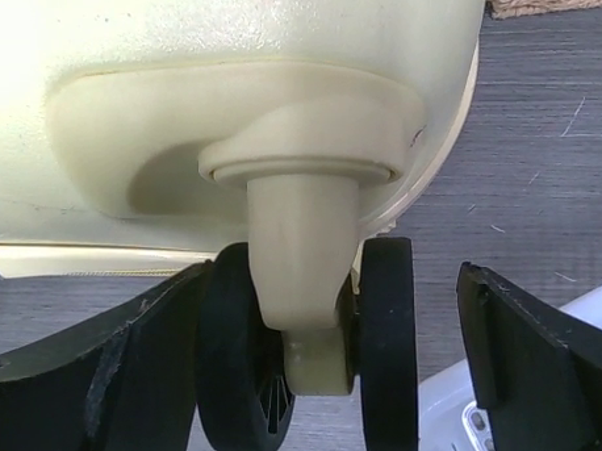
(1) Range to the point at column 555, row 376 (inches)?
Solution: I'd say 3.3 inches.
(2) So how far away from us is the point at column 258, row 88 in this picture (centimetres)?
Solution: Roughly 9.6 centimetres from the viewpoint.
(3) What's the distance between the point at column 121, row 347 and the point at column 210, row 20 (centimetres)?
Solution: I get 6.0 centimetres.
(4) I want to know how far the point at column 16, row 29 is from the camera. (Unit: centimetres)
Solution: The depth is 10.1 centimetres.
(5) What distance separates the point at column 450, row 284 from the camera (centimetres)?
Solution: Roughly 29.4 centimetres.
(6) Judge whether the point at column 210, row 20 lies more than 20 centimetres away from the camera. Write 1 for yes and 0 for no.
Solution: 0
